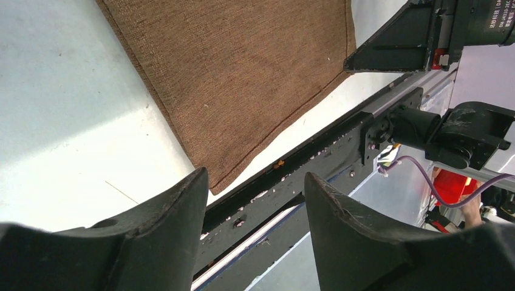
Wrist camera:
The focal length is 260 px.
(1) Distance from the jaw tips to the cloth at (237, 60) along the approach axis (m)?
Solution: 0.111 m
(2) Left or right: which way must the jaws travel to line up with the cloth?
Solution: left
